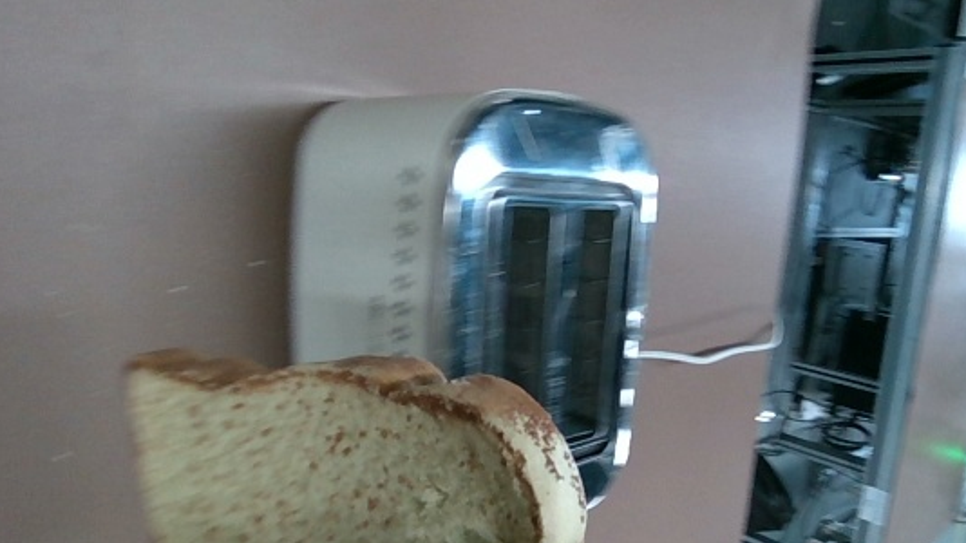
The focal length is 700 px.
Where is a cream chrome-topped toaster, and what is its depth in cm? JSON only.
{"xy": [473, 232], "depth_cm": 33.0}
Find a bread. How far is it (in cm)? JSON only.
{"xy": [331, 504], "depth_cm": 17.1}
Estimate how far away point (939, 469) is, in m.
1.774
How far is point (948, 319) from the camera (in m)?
1.568
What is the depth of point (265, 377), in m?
0.180
